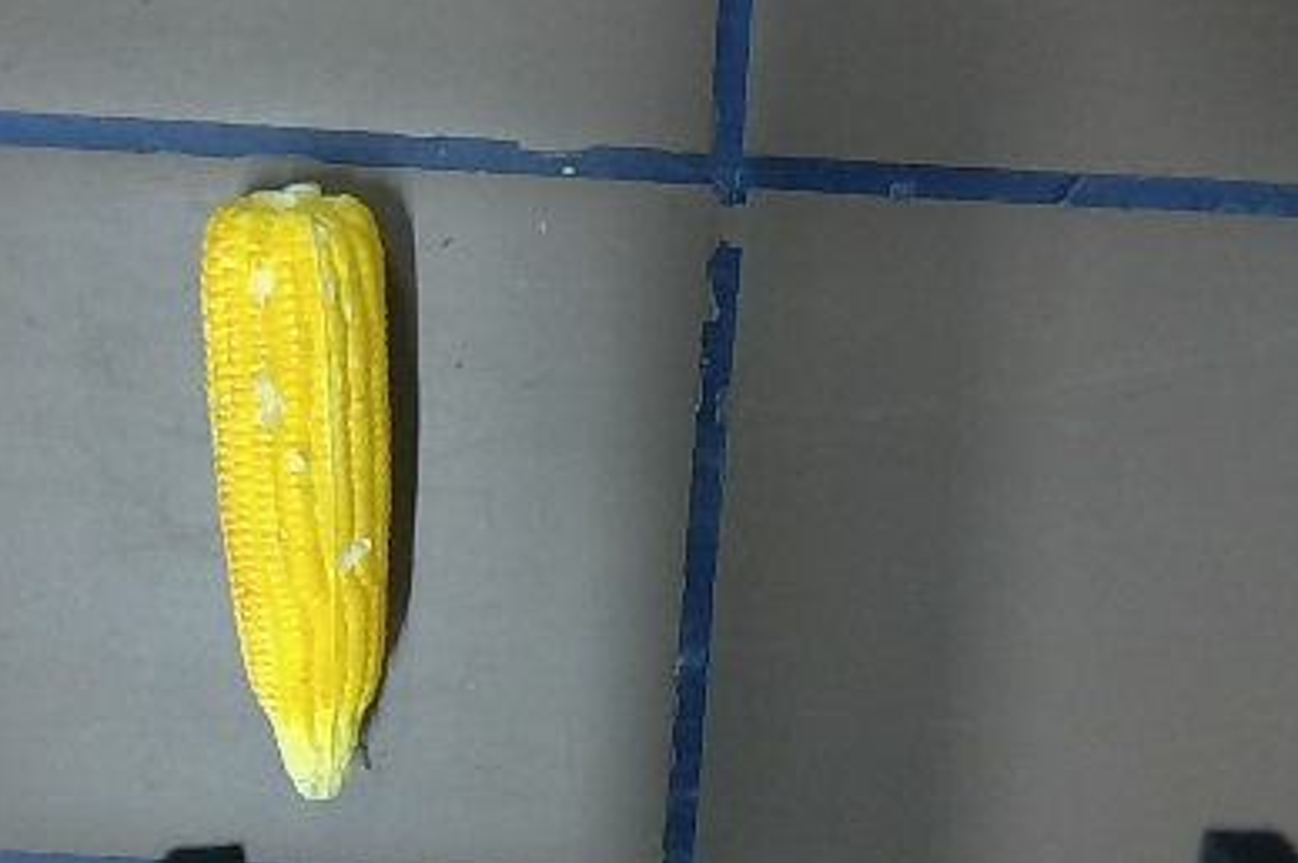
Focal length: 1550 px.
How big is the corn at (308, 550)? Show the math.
Actual size ≈ 18.2 cm
Endpoints: (286, 190), (324, 797)
Size in pixels = √((324 − 286)² + (797 − 190)²) = 608 px
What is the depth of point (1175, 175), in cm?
46.3
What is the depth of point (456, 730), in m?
0.49
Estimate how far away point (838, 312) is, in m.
0.47
